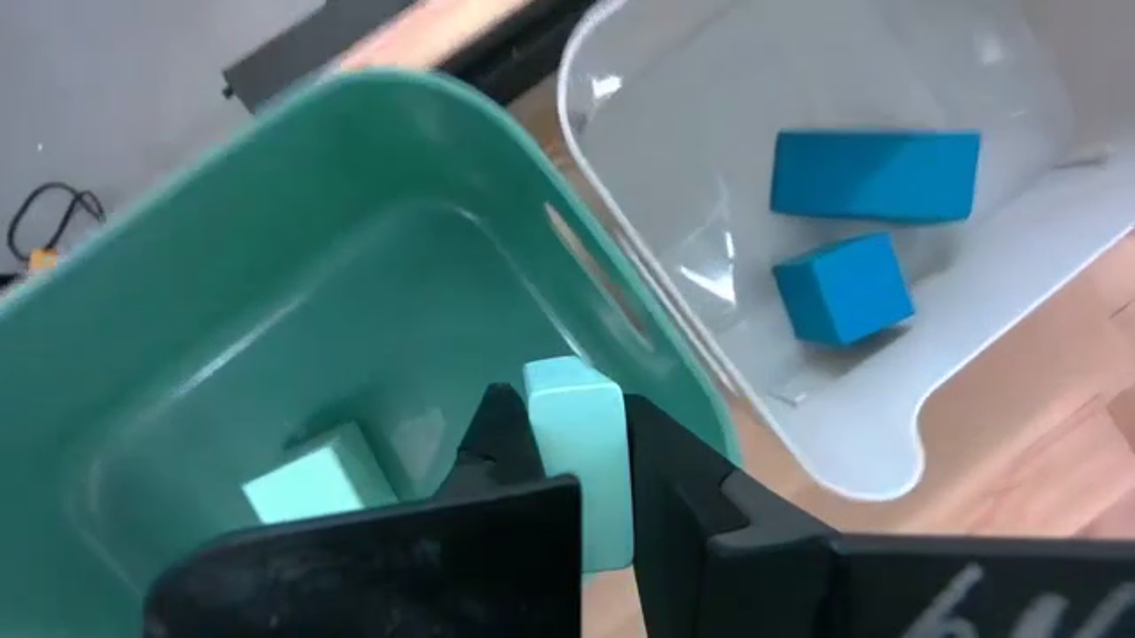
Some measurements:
What is the longest dimension of the blue block at column 889, row 176?
6.7 cm
Which one is closer up, the teal bin or the light teal block at column 577, row 413?
The light teal block
Teleop here, how wide is the blue block at column 889, row 176 so I can set the jaws?
3.0 cm
